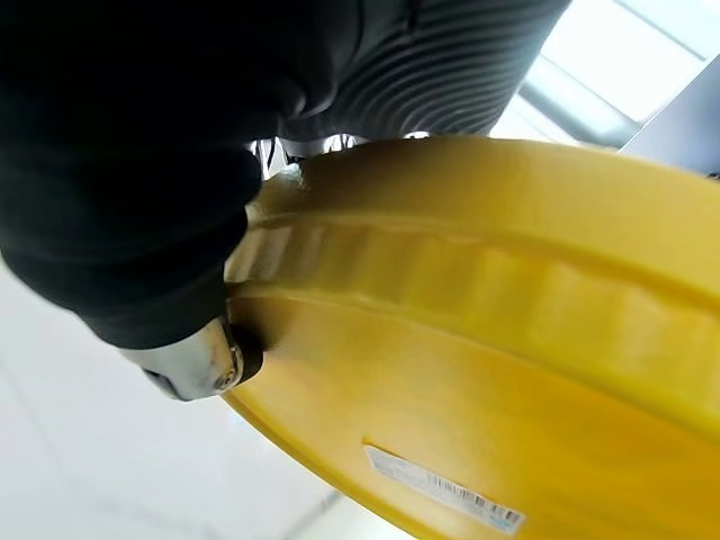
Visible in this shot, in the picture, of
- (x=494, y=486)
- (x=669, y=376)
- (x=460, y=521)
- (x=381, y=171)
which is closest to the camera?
(x=669, y=376)

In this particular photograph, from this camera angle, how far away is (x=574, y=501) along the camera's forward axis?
4.22 inches

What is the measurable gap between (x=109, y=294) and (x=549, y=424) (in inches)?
3.68

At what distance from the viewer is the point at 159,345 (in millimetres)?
78

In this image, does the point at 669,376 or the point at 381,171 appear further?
the point at 381,171

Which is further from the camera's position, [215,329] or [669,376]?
[215,329]

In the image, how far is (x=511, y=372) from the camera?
72 millimetres

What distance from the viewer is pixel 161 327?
7.3cm

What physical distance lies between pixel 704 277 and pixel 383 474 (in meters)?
0.15

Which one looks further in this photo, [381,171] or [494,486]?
[494,486]

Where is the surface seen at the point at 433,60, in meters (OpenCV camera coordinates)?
(0.017, -0.041, 0.064)

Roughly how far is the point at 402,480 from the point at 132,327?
13.5cm

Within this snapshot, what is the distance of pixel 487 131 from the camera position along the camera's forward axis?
87mm

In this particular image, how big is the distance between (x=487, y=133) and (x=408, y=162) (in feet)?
0.11

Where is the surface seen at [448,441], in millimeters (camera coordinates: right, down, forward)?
(34, 49, 113)

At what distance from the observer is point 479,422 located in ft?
0.32

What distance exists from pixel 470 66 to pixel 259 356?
0.10m

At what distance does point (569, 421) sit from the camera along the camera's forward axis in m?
0.07

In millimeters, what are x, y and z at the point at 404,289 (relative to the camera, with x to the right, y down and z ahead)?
(11, 0, 60)

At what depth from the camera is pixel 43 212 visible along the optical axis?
0.05 metres

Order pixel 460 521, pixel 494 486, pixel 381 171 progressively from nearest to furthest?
pixel 381 171
pixel 494 486
pixel 460 521

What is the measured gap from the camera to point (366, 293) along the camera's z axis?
63 mm

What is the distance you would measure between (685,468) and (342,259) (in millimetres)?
80
